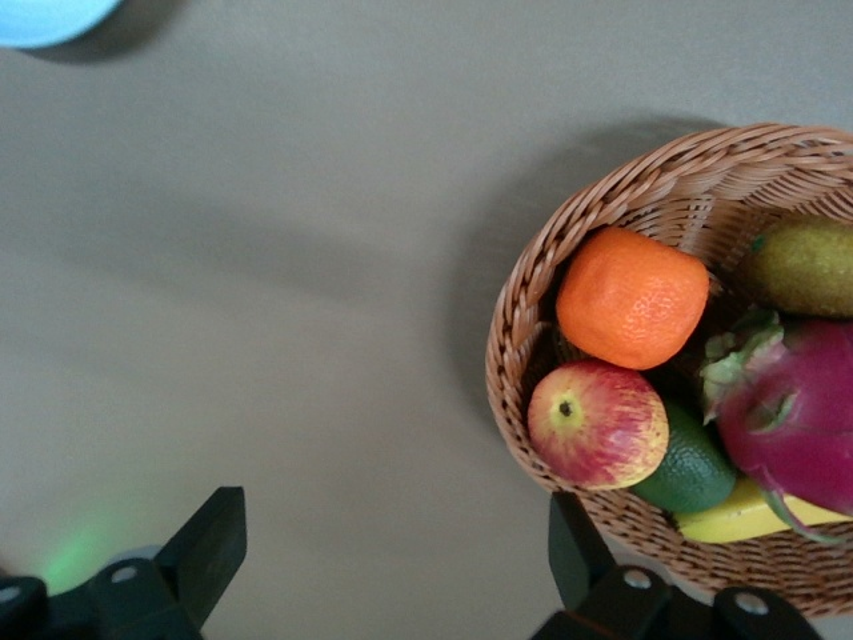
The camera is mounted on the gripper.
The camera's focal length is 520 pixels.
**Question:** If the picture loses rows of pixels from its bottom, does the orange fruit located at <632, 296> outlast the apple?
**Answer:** Yes

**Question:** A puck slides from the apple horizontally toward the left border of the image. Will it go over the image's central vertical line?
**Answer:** Yes

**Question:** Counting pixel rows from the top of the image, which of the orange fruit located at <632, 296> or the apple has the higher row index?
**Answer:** The apple

